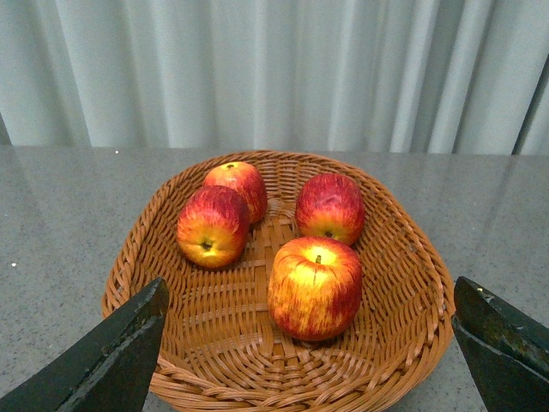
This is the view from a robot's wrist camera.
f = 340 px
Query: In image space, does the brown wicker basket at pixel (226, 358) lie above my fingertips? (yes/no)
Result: No.
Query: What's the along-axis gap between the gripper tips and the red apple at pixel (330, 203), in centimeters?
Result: 20.0cm or so.
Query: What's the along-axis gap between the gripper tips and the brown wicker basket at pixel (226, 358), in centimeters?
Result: 7.9cm or so.
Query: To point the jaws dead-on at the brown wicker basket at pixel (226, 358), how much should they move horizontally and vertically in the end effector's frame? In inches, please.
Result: Move 1.7in left and 5.5in down.
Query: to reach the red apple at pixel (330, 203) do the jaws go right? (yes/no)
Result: yes
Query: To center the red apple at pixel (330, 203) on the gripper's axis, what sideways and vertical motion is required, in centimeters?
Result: You'd move 4.3cm right and 8.3cm down.
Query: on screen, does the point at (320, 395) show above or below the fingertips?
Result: The point at (320, 395) appears below the fingertips in the picture.
